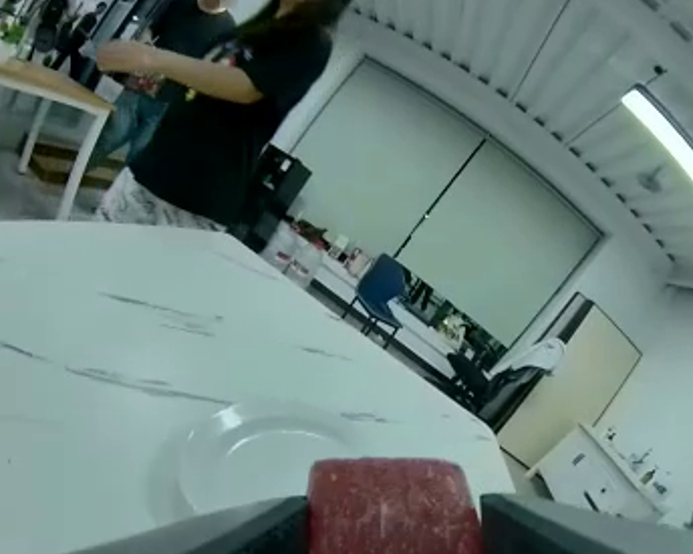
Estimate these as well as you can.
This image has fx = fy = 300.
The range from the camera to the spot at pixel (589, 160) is 2639 millimeters.
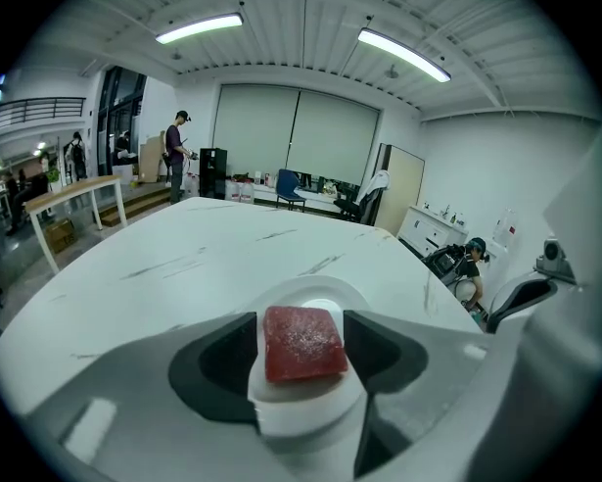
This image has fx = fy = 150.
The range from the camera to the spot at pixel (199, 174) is 2484 millimeters.
